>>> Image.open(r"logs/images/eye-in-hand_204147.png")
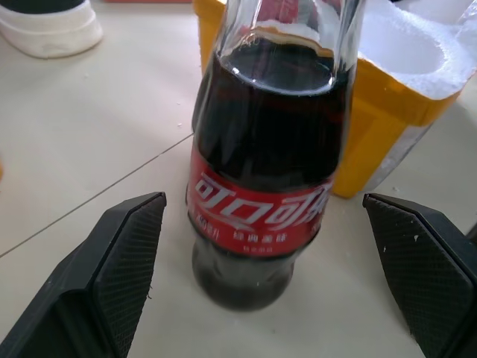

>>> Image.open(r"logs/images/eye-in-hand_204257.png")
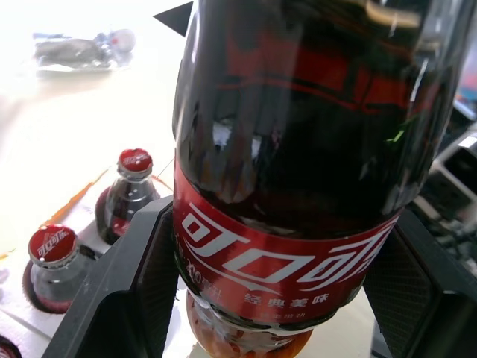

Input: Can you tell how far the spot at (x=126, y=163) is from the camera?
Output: 9.2in
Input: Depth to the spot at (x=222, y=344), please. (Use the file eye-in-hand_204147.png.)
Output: 5.7in
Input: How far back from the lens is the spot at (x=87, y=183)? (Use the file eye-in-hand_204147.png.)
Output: 7.8in
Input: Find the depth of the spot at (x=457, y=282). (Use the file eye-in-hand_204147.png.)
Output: 2.4in
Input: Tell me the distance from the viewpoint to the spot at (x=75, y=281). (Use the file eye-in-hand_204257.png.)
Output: 8.5in
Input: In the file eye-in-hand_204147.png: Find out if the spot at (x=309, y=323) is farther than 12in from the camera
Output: no
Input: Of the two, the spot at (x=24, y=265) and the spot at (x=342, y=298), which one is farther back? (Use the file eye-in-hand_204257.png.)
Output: the spot at (x=24, y=265)
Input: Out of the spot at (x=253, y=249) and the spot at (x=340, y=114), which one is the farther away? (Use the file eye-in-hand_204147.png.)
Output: the spot at (x=253, y=249)
